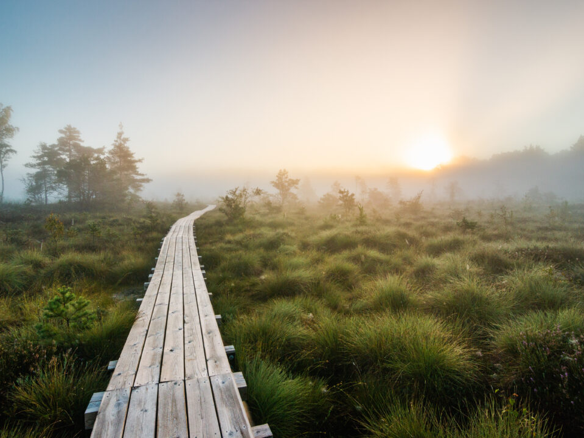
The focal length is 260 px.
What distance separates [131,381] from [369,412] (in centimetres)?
259

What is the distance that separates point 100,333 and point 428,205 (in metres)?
43.9

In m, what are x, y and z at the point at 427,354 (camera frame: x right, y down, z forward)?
(1.65, 1.65, 3.17)

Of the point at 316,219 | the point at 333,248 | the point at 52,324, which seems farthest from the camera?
the point at 316,219

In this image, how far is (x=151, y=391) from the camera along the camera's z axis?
2.66m

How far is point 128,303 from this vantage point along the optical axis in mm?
5338

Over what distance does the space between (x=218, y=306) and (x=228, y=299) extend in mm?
338

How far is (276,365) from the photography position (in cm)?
347

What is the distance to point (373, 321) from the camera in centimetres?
440

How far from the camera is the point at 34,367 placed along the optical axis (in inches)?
119

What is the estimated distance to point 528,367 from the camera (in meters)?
3.04

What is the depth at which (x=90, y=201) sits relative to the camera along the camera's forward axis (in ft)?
87.9

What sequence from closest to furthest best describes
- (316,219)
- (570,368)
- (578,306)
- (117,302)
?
(570,368)
(578,306)
(117,302)
(316,219)

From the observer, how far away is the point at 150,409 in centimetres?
243

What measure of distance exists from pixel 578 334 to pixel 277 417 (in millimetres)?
4079

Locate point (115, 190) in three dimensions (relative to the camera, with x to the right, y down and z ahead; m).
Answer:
(-20.35, -3.23, 29.02)

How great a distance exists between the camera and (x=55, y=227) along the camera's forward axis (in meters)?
9.97

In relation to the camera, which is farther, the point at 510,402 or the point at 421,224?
the point at 421,224

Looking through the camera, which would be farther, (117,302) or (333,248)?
(333,248)

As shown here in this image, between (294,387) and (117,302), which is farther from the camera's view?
(117,302)

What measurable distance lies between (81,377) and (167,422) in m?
1.31

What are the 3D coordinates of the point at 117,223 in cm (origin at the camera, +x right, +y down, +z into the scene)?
(-1254, 35, 1807)

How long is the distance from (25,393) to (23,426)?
289 millimetres
